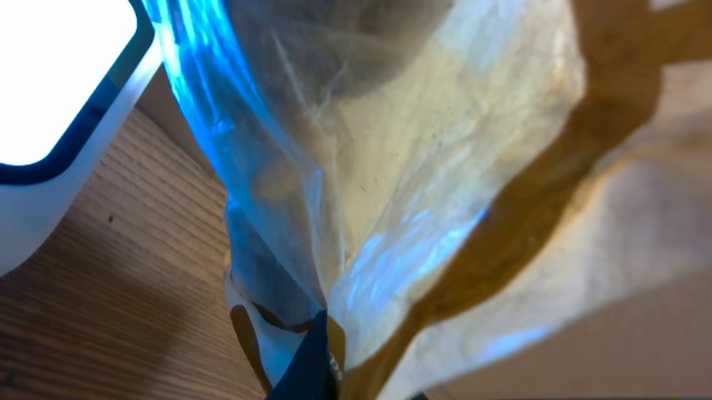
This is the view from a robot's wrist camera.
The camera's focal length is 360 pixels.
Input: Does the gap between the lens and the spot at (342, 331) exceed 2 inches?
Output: yes
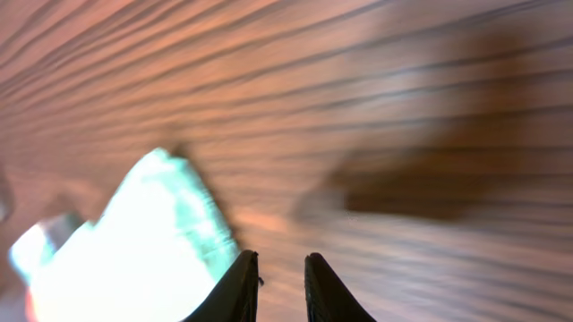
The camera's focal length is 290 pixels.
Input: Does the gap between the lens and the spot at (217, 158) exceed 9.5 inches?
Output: no
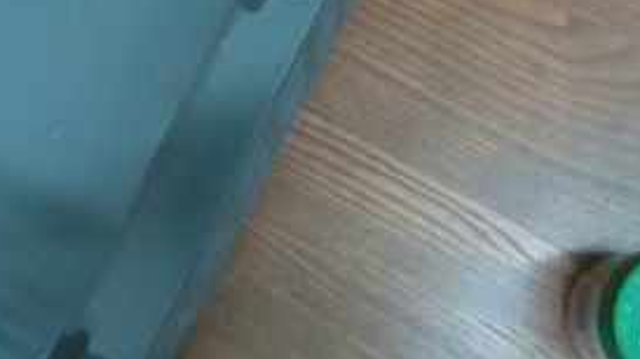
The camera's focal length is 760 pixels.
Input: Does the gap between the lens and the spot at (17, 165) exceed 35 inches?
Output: no
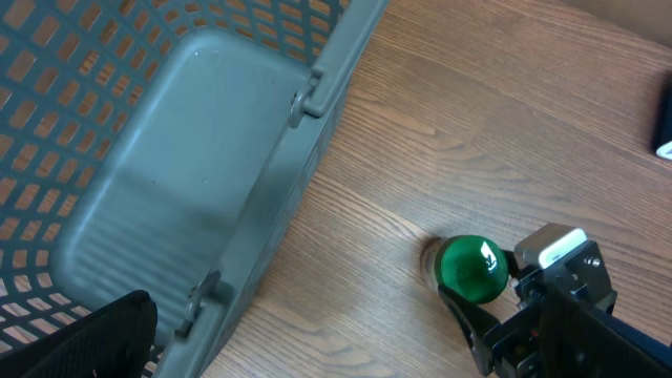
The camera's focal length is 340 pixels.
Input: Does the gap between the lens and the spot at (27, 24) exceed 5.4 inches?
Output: yes
